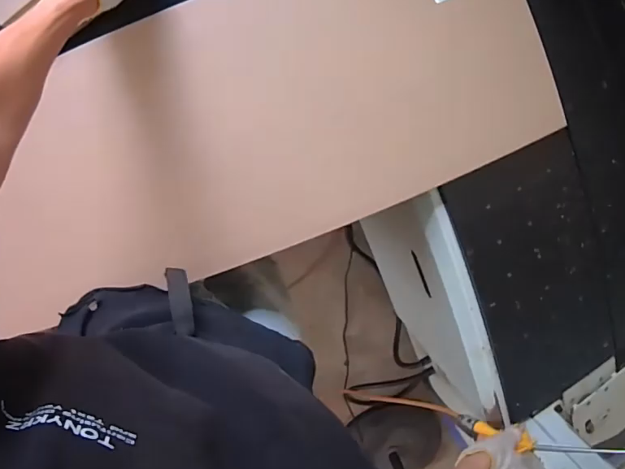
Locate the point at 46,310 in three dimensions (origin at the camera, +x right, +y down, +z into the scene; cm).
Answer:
(-34.3, 11.2, 59.0)

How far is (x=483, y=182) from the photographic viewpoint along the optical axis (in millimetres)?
703

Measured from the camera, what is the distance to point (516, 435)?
760 millimetres

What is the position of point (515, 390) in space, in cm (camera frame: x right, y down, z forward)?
(36.4, 28.6, 81.1)

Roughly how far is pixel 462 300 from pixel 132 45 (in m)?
0.61

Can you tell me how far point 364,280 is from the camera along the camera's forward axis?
1.56 metres

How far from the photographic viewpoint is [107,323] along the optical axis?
0.56m

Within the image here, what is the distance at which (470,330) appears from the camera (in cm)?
77.5

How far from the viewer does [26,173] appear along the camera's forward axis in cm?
58.4

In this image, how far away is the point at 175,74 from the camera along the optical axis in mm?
602

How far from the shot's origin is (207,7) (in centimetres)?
59.2

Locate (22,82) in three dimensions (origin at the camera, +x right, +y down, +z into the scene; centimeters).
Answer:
(-23.5, -11.8, 34.5)

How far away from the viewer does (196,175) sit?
25.16 inches
